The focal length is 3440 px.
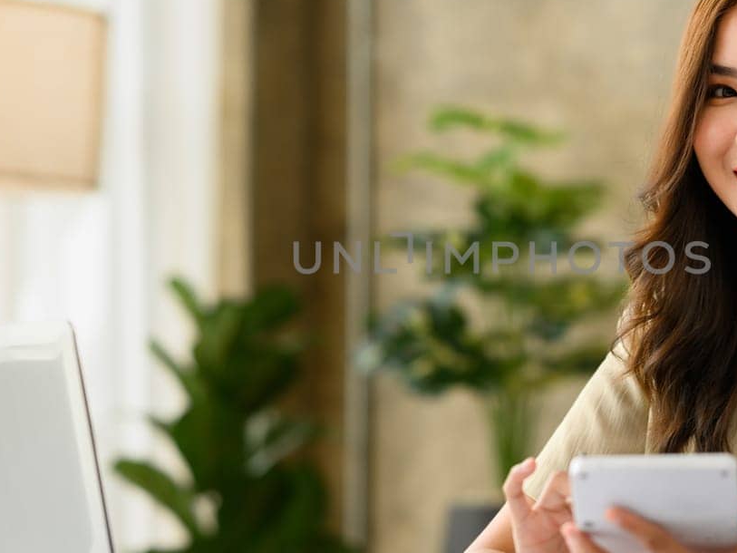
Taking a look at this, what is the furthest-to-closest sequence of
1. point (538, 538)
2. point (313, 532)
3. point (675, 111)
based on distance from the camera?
1. point (313, 532)
2. point (675, 111)
3. point (538, 538)

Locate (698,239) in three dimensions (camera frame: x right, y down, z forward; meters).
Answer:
(0.34, -0.04, 3.49)

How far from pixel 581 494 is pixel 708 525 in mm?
87

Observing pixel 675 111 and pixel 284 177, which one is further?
pixel 284 177

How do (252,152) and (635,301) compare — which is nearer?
(635,301)

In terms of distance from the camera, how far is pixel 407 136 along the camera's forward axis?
8.37m

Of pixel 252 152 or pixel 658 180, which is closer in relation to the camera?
pixel 658 180

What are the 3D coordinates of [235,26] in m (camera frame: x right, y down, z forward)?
(-0.32, -0.60, 8.23)

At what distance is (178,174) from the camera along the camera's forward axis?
8019 mm

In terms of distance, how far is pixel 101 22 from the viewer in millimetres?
5681

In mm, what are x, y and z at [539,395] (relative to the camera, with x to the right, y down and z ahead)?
(386, 269, 7742)

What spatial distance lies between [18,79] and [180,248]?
2625 millimetres

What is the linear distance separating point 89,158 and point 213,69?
99.2 inches

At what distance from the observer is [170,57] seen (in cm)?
804

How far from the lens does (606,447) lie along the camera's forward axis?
349cm

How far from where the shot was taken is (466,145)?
26.9ft

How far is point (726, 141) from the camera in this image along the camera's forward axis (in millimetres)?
3290

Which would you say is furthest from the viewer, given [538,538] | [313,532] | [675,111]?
[313,532]

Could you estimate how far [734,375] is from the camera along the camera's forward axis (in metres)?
3.40

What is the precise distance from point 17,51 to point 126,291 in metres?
2.35

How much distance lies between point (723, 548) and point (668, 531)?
0.05m

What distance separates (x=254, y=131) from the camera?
835 cm

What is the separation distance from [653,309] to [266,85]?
16.3 ft
